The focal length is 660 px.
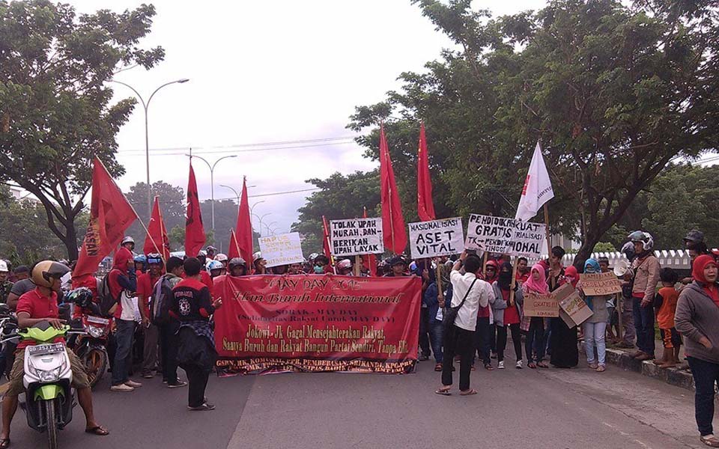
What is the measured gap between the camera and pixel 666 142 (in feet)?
48.2

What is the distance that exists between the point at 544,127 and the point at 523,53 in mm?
3129

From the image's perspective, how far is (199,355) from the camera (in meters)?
7.20

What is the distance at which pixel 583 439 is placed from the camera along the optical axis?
6.18m

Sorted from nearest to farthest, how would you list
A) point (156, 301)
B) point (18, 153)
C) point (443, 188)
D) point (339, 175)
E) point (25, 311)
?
point (25, 311)
point (156, 301)
point (18, 153)
point (443, 188)
point (339, 175)

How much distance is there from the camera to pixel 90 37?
2030 cm

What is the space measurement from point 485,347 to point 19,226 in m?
47.7

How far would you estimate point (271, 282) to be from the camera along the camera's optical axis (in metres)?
9.74

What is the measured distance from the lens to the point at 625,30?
510 inches

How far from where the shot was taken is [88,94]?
860 inches

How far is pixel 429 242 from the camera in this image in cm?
1030

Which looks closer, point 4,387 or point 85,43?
point 4,387

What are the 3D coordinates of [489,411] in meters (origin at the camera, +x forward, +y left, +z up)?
(7.23, -1.43, -2.06)

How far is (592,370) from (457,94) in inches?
563

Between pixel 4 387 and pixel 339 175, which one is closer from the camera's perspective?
pixel 4 387

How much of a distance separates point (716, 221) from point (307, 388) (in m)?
32.3

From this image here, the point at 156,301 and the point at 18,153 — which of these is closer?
the point at 156,301

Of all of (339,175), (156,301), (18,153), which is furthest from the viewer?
(339,175)

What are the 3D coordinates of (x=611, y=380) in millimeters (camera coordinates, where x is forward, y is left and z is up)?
(9234, -3534, -2190)

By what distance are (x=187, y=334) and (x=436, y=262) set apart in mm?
4488

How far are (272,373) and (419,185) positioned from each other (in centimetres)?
423

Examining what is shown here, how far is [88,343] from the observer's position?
8289 millimetres

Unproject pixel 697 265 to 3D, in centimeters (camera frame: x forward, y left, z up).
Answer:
(632, -324, -39)
